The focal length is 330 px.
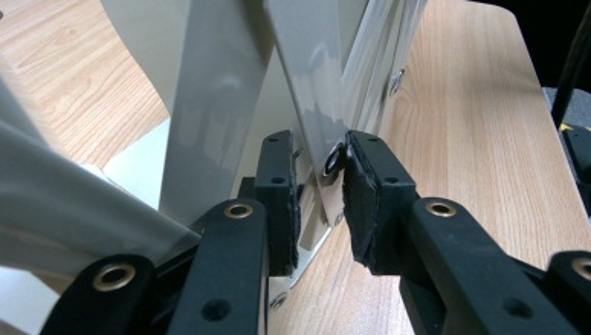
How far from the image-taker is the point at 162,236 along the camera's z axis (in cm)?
7.4

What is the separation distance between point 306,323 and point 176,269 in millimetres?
98

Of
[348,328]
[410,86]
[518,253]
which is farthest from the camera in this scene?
[410,86]

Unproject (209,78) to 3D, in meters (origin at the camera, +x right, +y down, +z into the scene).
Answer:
(-0.017, -0.018, 0.067)

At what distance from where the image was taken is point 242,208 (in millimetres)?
78

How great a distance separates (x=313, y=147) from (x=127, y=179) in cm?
15.0

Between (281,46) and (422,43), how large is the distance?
0.300 metres

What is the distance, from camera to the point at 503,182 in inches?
8.28

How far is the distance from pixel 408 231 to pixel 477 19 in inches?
15.21

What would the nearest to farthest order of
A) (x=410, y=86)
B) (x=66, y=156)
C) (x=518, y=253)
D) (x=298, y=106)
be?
(x=298, y=106)
(x=518, y=253)
(x=66, y=156)
(x=410, y=86)

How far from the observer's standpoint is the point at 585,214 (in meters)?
0.196

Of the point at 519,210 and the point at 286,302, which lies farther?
the point at 519,210

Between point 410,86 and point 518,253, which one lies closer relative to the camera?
point 518,253

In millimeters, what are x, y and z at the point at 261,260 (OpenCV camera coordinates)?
(-6, 17, 62)

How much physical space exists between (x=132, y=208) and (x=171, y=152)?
0.045 feet

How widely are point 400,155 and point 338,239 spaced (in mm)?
80

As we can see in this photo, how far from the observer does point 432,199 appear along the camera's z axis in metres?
0.079

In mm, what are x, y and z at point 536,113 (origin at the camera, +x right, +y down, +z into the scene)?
(193, -43, 260)

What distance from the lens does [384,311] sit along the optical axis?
154 mm

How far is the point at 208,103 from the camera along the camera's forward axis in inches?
2.76

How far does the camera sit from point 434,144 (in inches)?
9.09

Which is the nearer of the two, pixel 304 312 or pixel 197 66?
pixel 197 66

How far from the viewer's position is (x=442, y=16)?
368mm
